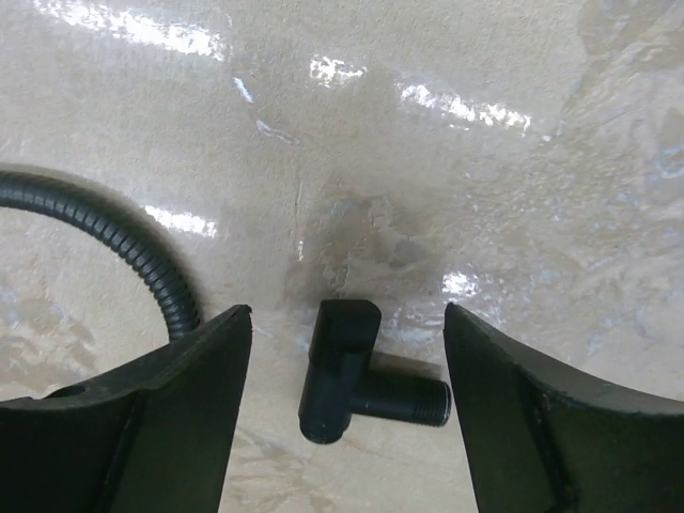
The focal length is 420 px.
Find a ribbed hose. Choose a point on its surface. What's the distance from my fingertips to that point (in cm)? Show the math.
Where the fingertips would meet: pixel (346, 313), depth: about 14.9 cm
Ribbed hose: pixel (60, 200), depth: about 15.9 cm
Ahead = object depth - fingertip depth = 15.9 - 14.9 = 1.0 cm
Right of the fingertips: about -10.9 cm
Down from the fingertips: about -4.2 cm
Distance = sqrt(ahead^2 + right^2 + down^2) = sqrt(1.0^2 + (-10.9)^2 + (-4.2)^2) = 11.7 cm
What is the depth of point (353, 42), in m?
0.15
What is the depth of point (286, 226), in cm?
17.0
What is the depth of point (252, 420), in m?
0.20
